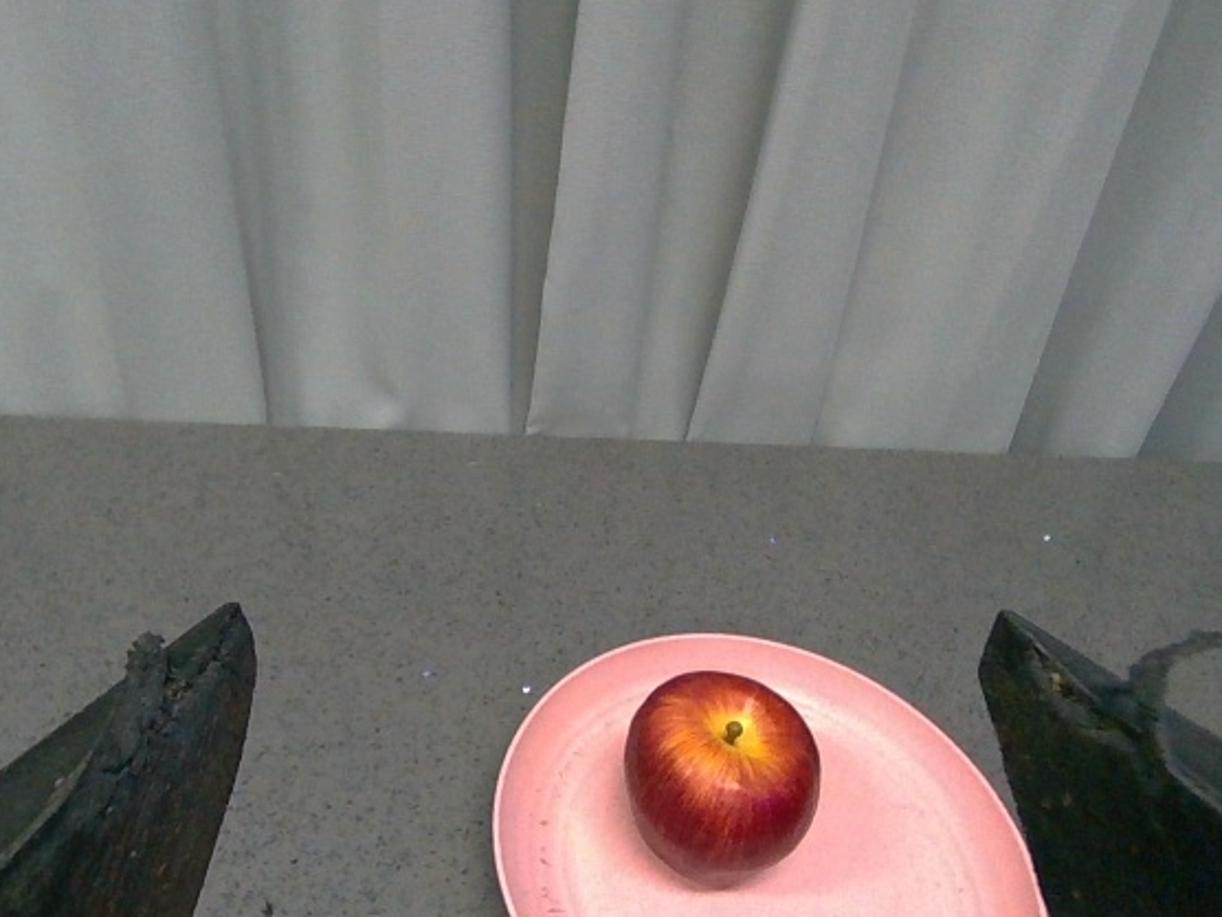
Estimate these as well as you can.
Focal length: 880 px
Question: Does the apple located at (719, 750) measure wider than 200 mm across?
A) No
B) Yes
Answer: A) No

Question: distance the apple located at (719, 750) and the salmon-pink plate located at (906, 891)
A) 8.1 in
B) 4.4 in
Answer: B) 4.4 in

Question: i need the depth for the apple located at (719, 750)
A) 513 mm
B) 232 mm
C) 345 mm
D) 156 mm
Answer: C) 345 mm

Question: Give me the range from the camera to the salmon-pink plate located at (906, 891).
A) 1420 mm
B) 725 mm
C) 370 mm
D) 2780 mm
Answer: C) 370 mm

